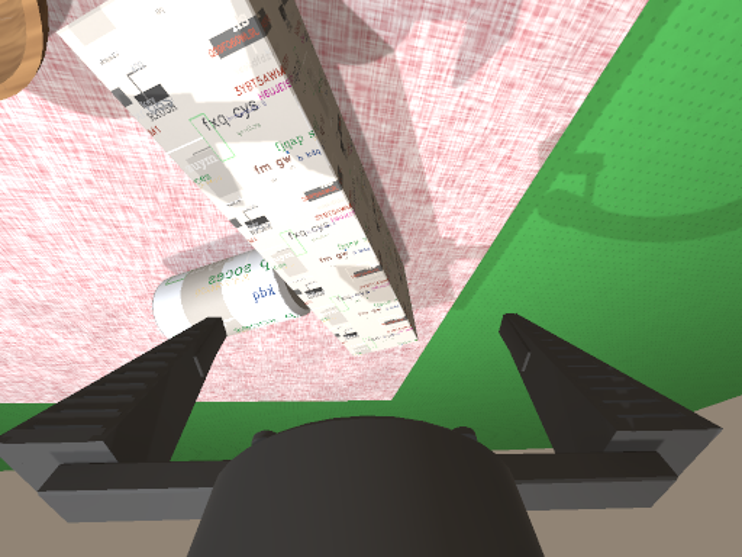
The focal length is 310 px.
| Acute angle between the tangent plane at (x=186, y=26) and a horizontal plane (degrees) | 0 |
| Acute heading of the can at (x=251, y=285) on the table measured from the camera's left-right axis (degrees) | 19 |
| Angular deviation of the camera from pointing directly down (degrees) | 50 |
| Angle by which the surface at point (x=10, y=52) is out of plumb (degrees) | 28 |
